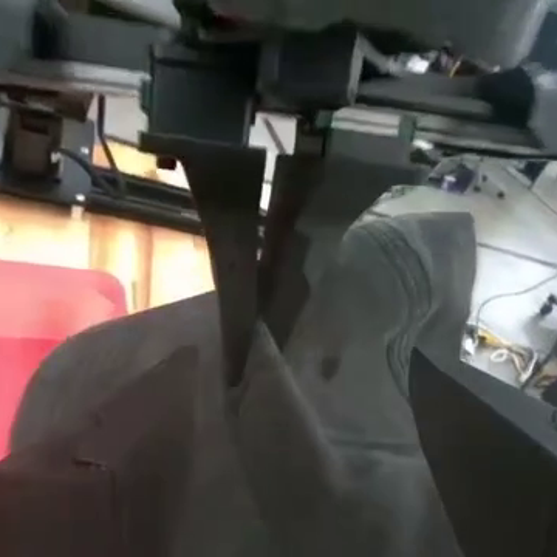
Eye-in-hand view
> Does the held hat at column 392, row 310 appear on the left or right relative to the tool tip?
It's right for the held hat at column 392, row 310.
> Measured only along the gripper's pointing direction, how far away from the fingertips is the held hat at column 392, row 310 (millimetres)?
Something like 53 mm.
